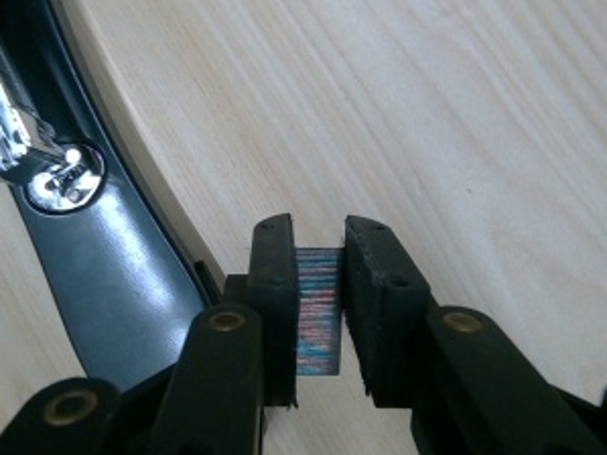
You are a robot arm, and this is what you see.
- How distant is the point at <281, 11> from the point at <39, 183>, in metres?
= 0.106
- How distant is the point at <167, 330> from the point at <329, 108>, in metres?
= 0.096
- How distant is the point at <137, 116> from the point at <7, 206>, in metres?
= 0.060
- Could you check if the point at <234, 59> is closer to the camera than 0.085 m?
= no
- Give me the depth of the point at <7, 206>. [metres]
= 0.160
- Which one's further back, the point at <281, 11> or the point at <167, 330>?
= point at <281, 11>
